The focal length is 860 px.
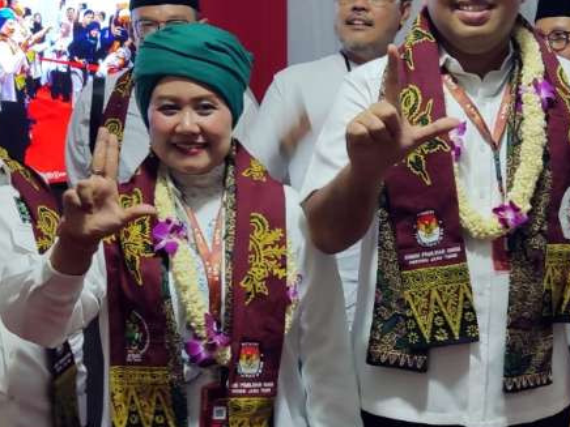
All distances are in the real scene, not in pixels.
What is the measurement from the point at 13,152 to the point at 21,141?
0.22 feet

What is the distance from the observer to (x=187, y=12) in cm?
319

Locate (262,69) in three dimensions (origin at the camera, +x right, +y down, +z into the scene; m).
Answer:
(-0.11, -0.72, 4.31)

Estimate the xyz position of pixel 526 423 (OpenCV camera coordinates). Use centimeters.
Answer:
(49, 43, 170)

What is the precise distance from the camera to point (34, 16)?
3.68m

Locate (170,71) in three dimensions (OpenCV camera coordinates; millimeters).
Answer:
(-222, -278, 1691)

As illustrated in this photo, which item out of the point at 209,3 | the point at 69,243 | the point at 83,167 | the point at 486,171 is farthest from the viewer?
the point at 209,3

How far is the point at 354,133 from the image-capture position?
143 centimetres

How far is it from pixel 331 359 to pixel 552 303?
460mm

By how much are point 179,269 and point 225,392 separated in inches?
10.0

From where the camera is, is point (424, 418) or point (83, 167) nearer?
point (424, 418)

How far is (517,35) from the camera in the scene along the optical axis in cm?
182

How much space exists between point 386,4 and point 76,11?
1414mm

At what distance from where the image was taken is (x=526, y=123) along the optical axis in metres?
1.71

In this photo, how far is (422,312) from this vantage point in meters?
1.64

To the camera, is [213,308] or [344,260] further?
[344,260]

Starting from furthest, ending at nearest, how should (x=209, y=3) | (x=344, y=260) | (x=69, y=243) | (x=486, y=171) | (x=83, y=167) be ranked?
(x=209, y=3)
(x=83, y=167)
(x=344, y=260)
(x=486, y=171)
(x=69, y=243)

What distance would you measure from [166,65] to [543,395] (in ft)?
3.30

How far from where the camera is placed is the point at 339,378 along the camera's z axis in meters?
1.69

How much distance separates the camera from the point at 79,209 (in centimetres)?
141

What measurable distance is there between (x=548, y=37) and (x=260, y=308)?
1.92 m

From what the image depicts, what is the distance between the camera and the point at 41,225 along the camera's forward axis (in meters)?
1.93
